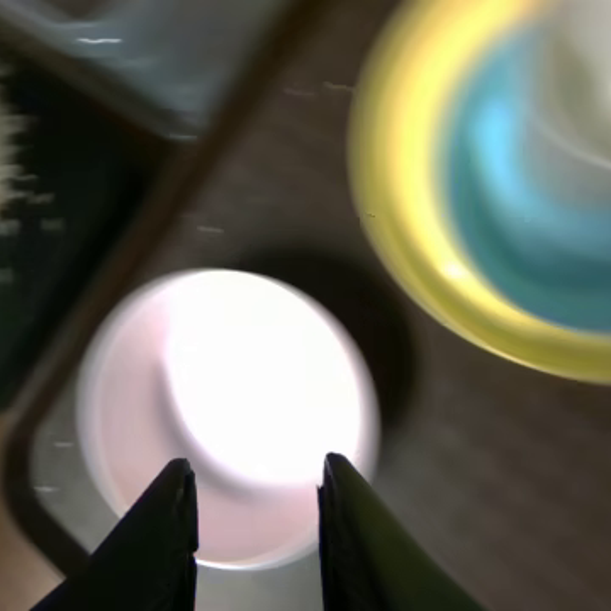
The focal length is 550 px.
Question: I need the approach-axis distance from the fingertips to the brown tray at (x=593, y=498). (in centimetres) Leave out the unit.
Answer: 10.0

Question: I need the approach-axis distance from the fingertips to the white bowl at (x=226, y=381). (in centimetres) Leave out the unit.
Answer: 15.6

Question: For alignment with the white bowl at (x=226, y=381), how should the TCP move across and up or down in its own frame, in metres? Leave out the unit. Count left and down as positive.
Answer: (0.011, 0.074)

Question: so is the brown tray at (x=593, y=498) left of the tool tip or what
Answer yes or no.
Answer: No.

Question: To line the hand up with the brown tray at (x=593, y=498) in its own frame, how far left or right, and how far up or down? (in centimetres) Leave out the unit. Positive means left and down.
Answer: (-14.2, 9.5)

